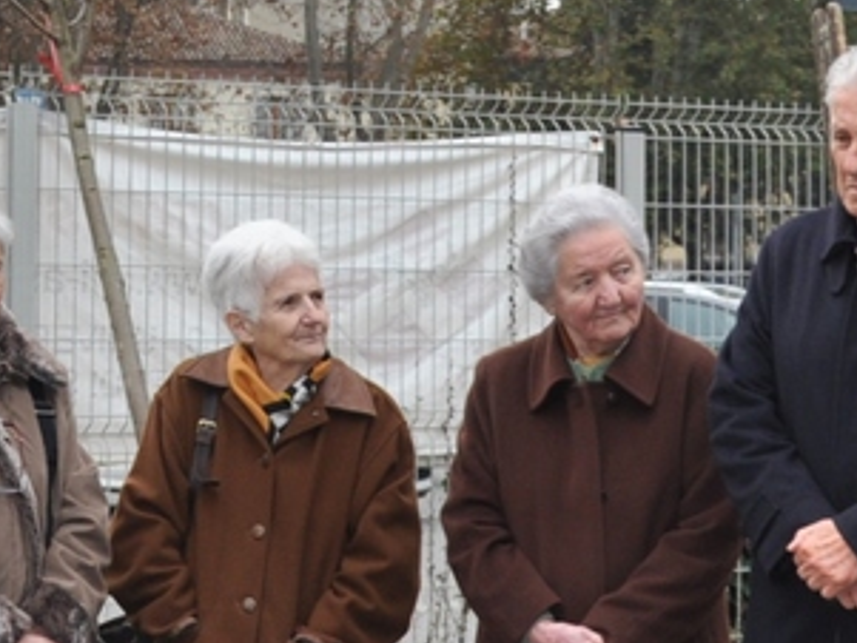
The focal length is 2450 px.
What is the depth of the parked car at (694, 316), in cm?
885.2
